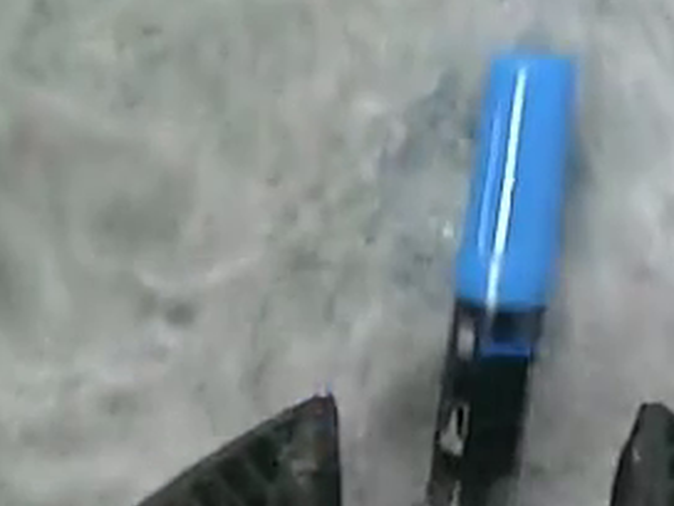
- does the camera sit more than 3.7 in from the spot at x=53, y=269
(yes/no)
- Yes
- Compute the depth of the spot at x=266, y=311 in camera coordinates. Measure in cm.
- Around 14.3 cm.
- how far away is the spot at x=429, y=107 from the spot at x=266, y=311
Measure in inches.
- Looks like 1.3 in.
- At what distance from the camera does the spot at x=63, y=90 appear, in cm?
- The spot at x=63, y=90 sits about 14.3 cm away.
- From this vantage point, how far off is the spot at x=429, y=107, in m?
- About 0.141 m.
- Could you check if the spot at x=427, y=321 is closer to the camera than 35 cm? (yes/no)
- Yes
